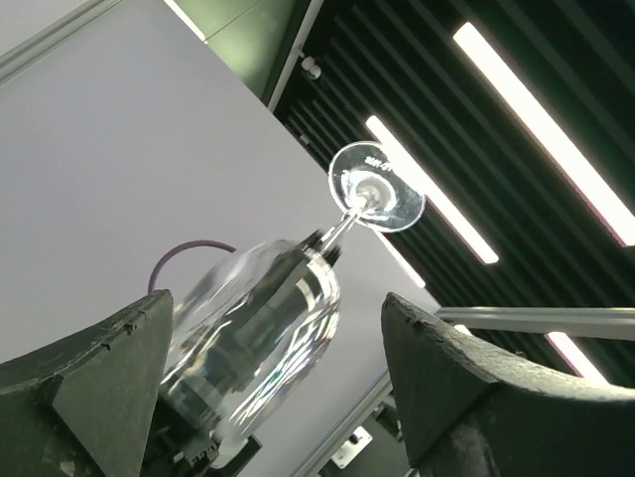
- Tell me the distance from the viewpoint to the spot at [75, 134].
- Roughly 2.8 feet
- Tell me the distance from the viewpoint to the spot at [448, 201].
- Roughly 9.3 feet
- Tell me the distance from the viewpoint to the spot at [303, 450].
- Roughly 2.9 feet
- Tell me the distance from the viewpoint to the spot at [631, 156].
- Roughly 5.7 feet
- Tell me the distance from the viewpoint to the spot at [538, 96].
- Roughly 6.0 feet
